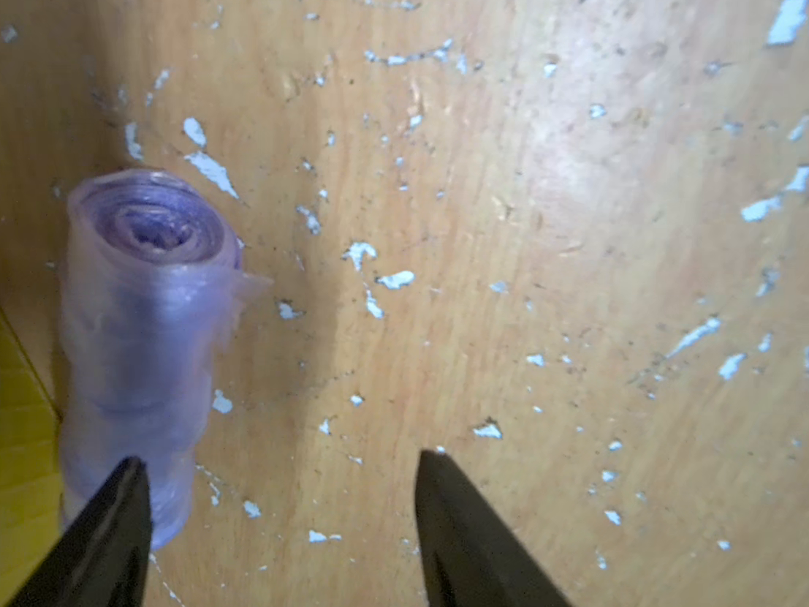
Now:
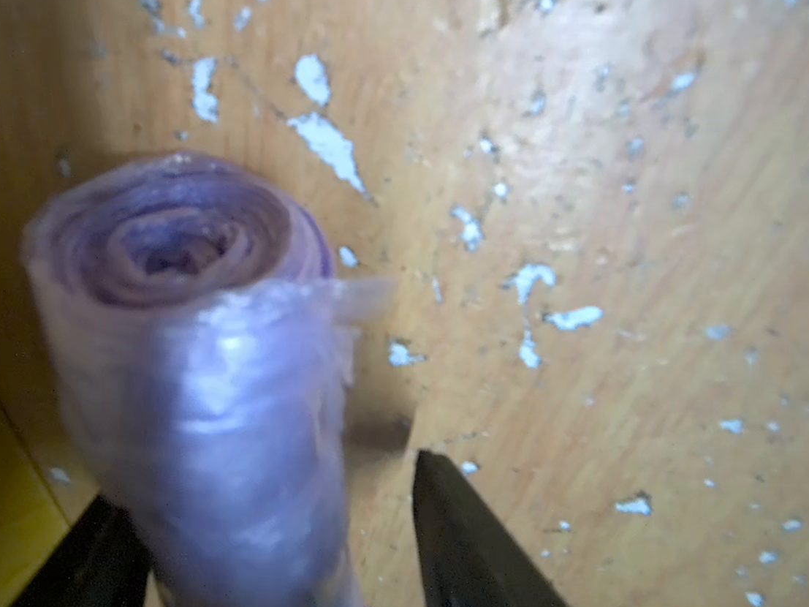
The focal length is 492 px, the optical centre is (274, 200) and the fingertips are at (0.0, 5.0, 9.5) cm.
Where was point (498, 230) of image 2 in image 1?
[329, 220]
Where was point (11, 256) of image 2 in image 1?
[29, 247]
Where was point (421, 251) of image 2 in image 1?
[283, 236]
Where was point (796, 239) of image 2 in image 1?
[527, 218]
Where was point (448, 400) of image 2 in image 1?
[328, 345]
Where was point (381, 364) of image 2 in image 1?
[275, 318]
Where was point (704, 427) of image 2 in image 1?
[516, 361]
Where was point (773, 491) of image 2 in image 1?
[589, 415]
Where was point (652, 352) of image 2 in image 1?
[458, 303]
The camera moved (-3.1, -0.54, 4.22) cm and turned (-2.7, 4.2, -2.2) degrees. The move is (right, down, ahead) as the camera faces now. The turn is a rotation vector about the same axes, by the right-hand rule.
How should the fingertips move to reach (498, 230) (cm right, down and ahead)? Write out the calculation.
Match in image 1: (329, 220)
Lens distortion: small
With the camera's turn undone = (329, 220) rotated by (2.7, -4.2, 2.2) degrees = (292, 198)
Disparity in x = 292 - 498 = -206 px
Pixels from centre = 292 - 274 = 18 px
Depth = (focal length * move right - pixels from centre * move ahead) / disparity = (492 * (-3.1) - 18 * 4.22) / (-206) = (-1525.2 - 75.96) / (-206) = -1601.16 / (-206) = 7.8 cm
Right of the camera = (x - centre x) * depth / focal length = (498 - 274) * 7.8 / 492 = 3.6 cm
Down from the camera = (y - centre y) * depth / focal length = (230 - 200) * 7.8 / 492 = 0.5 cm
From the fingertips = (right, down, depth) - fingertips = (3.6, 0.5, 7.8) - (0.0, 5.0, 9.5) = (3.6, -4.5, -1.7) cm
Would the fingertips close on that exact spot? no
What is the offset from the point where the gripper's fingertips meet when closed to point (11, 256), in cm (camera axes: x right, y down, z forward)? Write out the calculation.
Match in image 1: (29, 247)
Lens distortion: small
With the camera's turn undone = (29, 247) rotated by (2.7, -4.2, 2.2) degrees = (-18, 215)
Disparity in y = 215 - 256 = -41 px
Pixels from centre = 215 - 200 = 15 px
Depth = (focal length * move down - pixels from centre * move ahead) / disparity = (492 * (-0.54) - 15 * 4.22) / (-41) = (-265.68 - 63.3) / (-41) = -328.98 / (-41) = 8.0 cm
Right of the camera = (x - centre x) * depth / focal length = (11 - 274) * 8.0 / 492 = -4.3 cm
Down from the camera = (y - centre y) * depth / focal length = (256 - 200) * 8.0 / 492 = 0.9 cm
From the fingertips = (right, down, depth) - fingertips = (-4.3, 0.9, 8.0) - (0.0, 5.0, 9.5) = (-4.3, -4.1, -1.5) cm
Would the fingertips close on that exact spot? no
